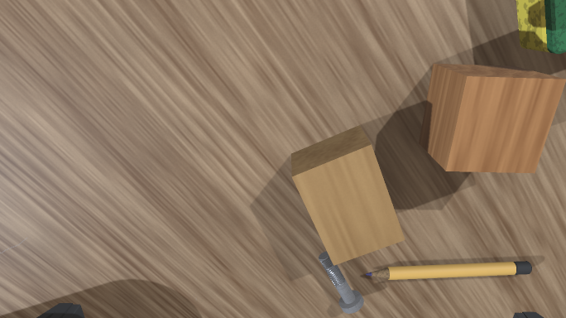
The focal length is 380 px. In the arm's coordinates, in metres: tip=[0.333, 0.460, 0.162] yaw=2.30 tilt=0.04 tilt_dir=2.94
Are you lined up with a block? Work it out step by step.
Block: pixel (346, 195)
Going straight down, the gripper lands at: (292, 152)
Gap right in the picture ~ 0.025 m
Gap up in the picture ~ -0.010 m
Picture right, in the arm's axes = (cos(yaw), sin(yaw)) = (cos(2.30), sin(2.30)) = (-0.666, 0.746)
Picture up, in the arm's axes = (-sin(yaw), cos(yaw)) = (-0.746, -0.666)
Move = gap right * picture right + gap up * picture up = 0.025 * (-0.666, 0.746) + (-0.010) * (-0.746, -0.666) = (-0.009, 0.025) m
Target = tip + move = (0.333, 0.460) + (-0.009, 0.025) = (0.324, 0.485) m
Distance to move = sqrt((-0.009)**2 + 0.025**2) = 0.027 m
Lined up (within 0.02 m)? 0.027 >= 0.02, so no
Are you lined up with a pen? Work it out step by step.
Pen: pixel (453, 270)
Going straight down, the gripper lands at: (292, 152)
Gap right in the picture ~ 0.098 m
Gap up in the picture ~ -0.072 m
Picture right, in the arm's axes = (cos(yaw), sin(yaw)) = (cos(2.30), sin(2.30)) = (-0.666, 0.746)
Picture up, in the arm's axes = (-sin(yaw), cos(yaw)) = (-0.746, -0.666)
Move = gap right * picture right + gap up * picture up = 0.098 * (-0.666, 0.746) + (-0.072) * (-0.746, -0.666) = (-0.012, 0.121) m
Target = tip + move = (0.333, 0.460) + (-0.012, 0.121) = (0.321, 0.581) m
Distance to move = sqrt((-0.012)**2 + 0.121**2) = 0.122 m
Lined up (within 0.02 m)? 0.122 >= 0.02, so no
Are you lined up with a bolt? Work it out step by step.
Bolt: pixel (348, 296)
Going straight down, the gripper lands at: (292, 152)
Gap right in the picture ~ 0.035 m
Gap up in the picture ~ -0.089 m
Picture right, in the arm's axes = (cos(yaw), sin(yaw)) = (cos(2.30), sin(2.30)) = (-0.666, 0.746)
Picture up, in the arm's axes = (-sin(yaw), cos(yaw)) = (-0.746, -0.666)
Move = gap right * picture right + gap up * picture up = 0.035 * (-0.666, 0.746) + (-0.089) * (-0.746, -0.666) = (0.043, 0.085) m
Target = tip + move = (0.333, 0.460) + (0.043, 0.085) = (0.376, 0.545) m
Distance to move = sqrt(0.043**2 + 0.085**2) = 0.095 m
Lined up (within 0.02 m)? 0.095 >= 0.02, so no
